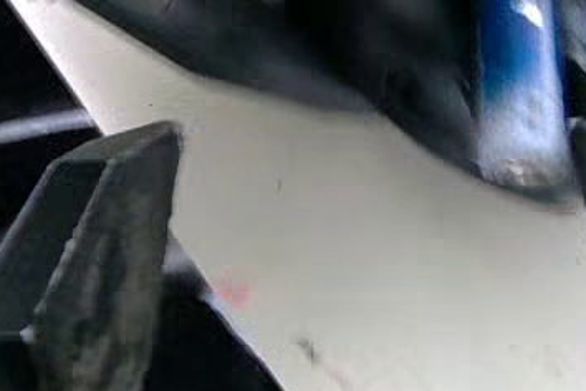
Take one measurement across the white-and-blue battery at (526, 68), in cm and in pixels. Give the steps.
Actual size ~ 1.2 cm
Endpoints: (475, 73), (559, 65)
Size in pixels = sqrt((559 - 475)**2 + (73 - 65)**2) = 84 px
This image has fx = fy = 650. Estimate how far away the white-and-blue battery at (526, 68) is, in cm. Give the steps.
Distance = focal length * actual size / size in pixels = 650 * 1.2 / 84 = 9.3 cm
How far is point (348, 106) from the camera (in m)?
0.132
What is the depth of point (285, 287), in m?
0.163
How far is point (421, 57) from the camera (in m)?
0.114
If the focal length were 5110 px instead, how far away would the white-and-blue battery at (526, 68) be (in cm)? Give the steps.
Distance = focal length * actual size / size in pixels = 5110 * 1.2 / 84 = 73.0 cm
